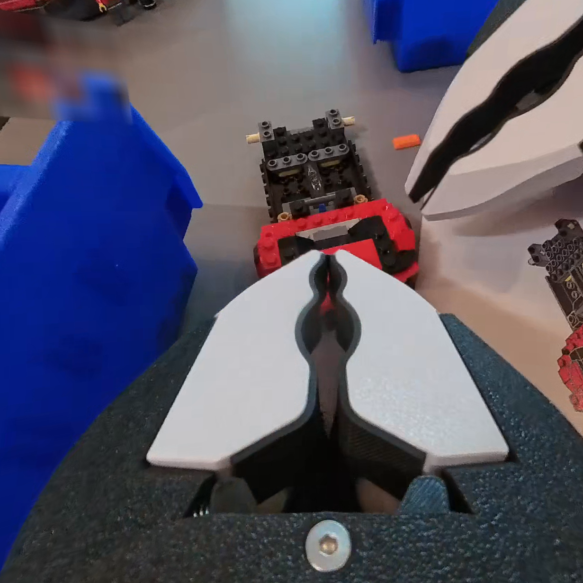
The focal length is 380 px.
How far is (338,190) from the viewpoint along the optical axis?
0.189 metres

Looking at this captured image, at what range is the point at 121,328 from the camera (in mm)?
134

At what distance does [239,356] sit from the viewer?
0.087 m

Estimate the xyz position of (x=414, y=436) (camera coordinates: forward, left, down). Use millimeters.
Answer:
(66, -22, 26)

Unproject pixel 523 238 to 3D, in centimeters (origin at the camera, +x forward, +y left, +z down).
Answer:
(17.6, -11.5, -2.6)

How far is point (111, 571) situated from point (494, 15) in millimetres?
193

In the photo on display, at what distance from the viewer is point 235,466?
0.216ft

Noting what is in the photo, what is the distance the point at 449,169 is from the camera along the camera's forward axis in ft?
0.444

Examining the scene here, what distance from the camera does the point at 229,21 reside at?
1.018 ft

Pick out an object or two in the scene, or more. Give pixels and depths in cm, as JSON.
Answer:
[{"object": "half-built lego car", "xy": [313, 171], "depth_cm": 20.8}, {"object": "blue bin", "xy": [22, 318], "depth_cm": 9.3}, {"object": "open instruction booklet", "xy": [515, 318], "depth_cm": 16.0}]

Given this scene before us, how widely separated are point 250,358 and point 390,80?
0.238m

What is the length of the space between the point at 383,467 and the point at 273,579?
29 millimetres

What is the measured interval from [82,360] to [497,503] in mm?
110

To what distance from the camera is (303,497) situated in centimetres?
14.7

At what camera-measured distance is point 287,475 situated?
76 mm
